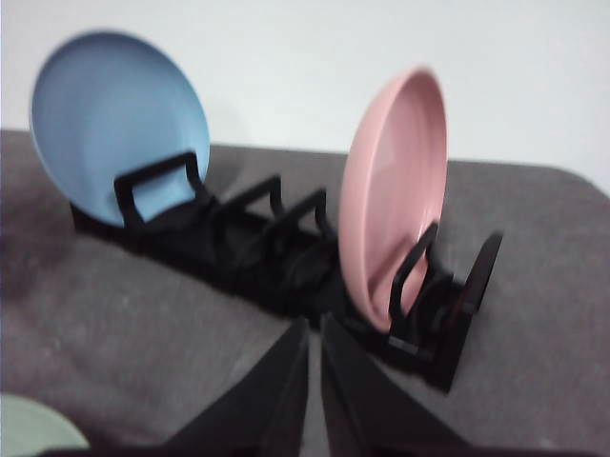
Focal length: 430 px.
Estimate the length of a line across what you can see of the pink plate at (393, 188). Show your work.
True span ≈ 16.9 cm
Edges: (371, 321), (412, 71)
Span in pixels = sqrt((412 - 371)^2 + (321 - 71)^2) = 253 px
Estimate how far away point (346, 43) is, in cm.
65.6
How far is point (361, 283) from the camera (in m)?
0.262
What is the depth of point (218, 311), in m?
0.367
